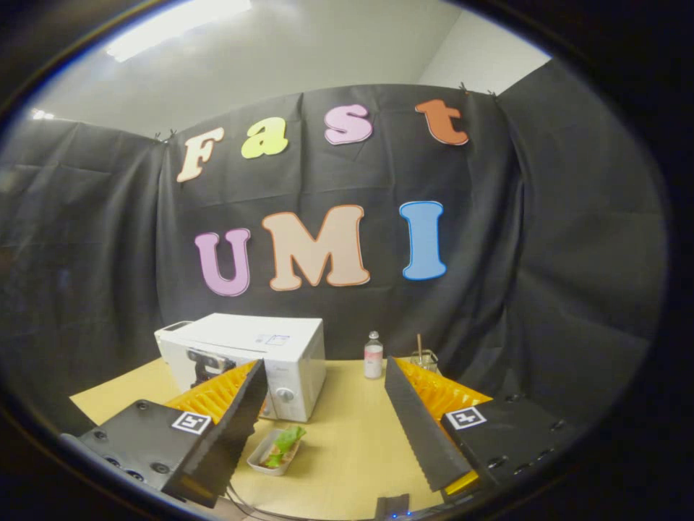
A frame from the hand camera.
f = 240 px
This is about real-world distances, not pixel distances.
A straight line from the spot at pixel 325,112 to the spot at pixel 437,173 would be 55 cm long.
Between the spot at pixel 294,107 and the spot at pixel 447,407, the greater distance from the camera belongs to the spot at pixel 294,107.
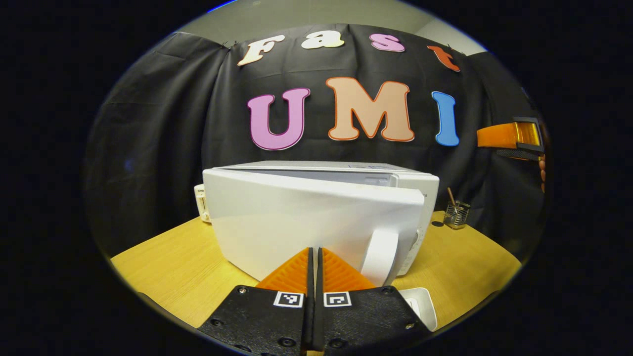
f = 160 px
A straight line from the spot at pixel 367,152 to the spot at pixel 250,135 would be 51 cm long.
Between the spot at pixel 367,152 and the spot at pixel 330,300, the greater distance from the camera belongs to the spot at pixel 367,152.
